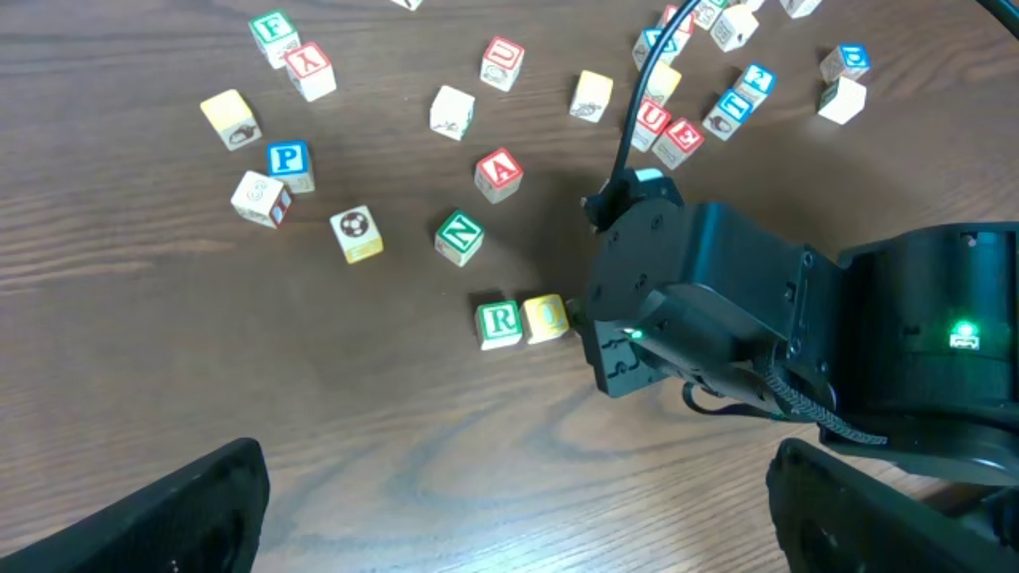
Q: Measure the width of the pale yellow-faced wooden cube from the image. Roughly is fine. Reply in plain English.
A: Looks like 33 millimeters.
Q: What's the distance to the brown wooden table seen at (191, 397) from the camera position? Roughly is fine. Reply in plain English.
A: The camera is 368 millimeters from the brown wooden table.
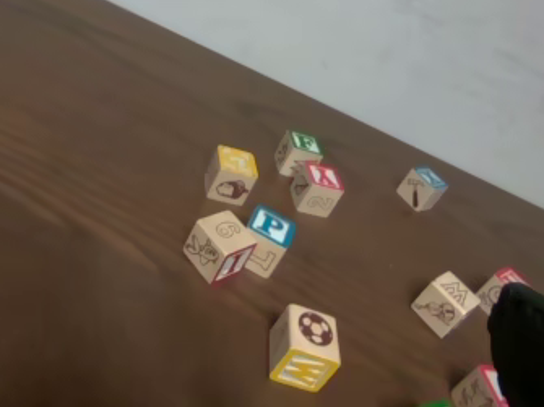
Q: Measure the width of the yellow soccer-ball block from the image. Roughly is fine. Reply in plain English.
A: Looks like 38 millimeters.
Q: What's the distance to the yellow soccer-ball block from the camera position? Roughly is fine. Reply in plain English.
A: The camera is 279 millimeters from the yellow soccer-ball block.
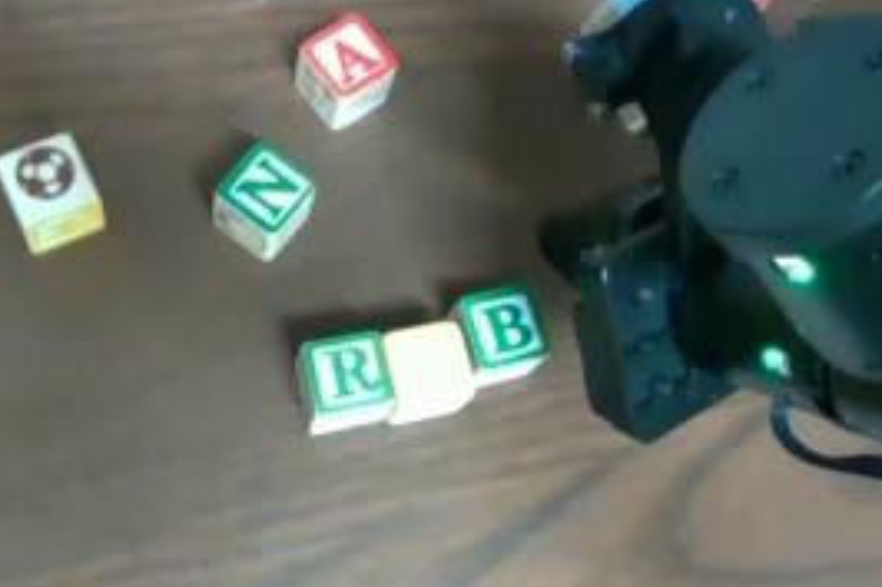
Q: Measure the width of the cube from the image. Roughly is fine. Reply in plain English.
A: Looks like 38 millimeters.
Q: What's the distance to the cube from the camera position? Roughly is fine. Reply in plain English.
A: The camera is 431 millimeters from the cube.
